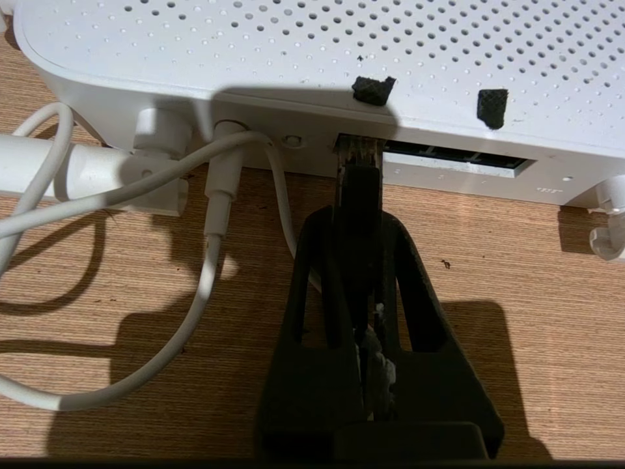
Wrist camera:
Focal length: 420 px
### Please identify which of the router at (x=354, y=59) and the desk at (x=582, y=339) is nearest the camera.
The router, I think.

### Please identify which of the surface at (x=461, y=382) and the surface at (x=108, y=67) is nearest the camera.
The surface at (x=461, y=382), I think.

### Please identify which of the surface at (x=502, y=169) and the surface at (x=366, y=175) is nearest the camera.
The surface at (x=366, y=175), I think.

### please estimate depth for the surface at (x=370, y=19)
Roughly 0.108 metres from the viewpoint.

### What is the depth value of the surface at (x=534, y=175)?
Depth: 0.122 metres.

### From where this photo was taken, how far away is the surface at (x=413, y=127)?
Roughly 0.103 metres.

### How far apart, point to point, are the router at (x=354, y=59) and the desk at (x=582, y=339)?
I get 0.110 metres.

